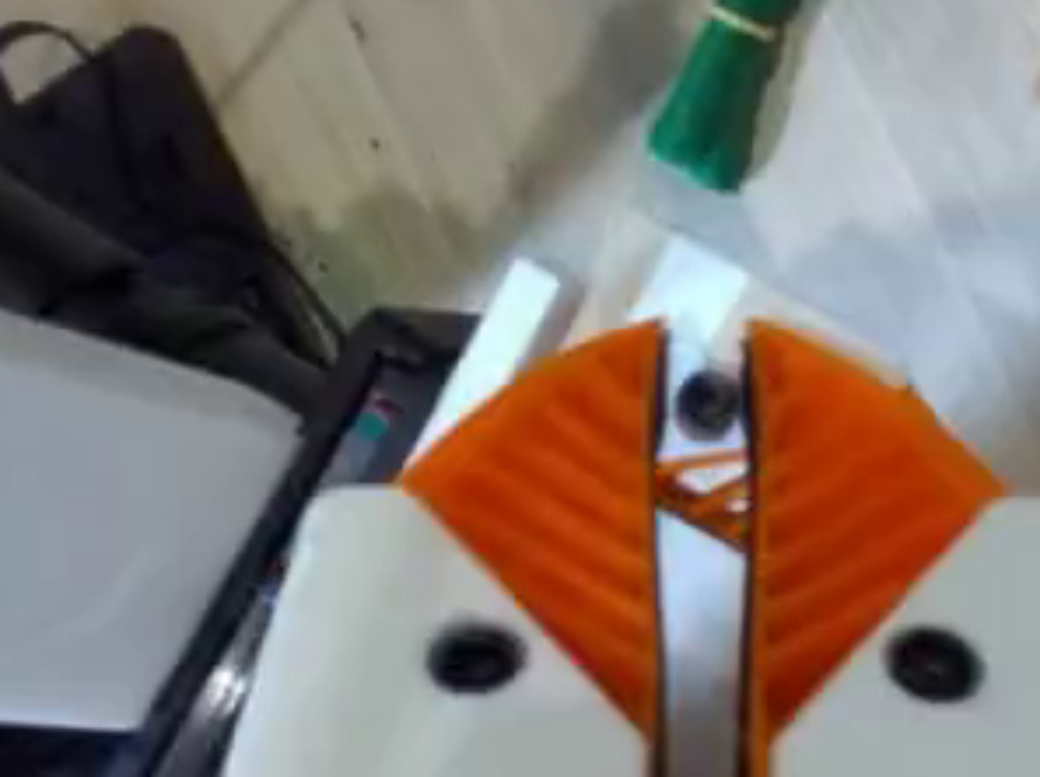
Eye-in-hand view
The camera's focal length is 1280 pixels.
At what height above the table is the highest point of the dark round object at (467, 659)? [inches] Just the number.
11.5
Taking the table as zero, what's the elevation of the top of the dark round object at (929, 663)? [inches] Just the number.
11.2
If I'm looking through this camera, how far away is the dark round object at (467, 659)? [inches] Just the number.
3.6
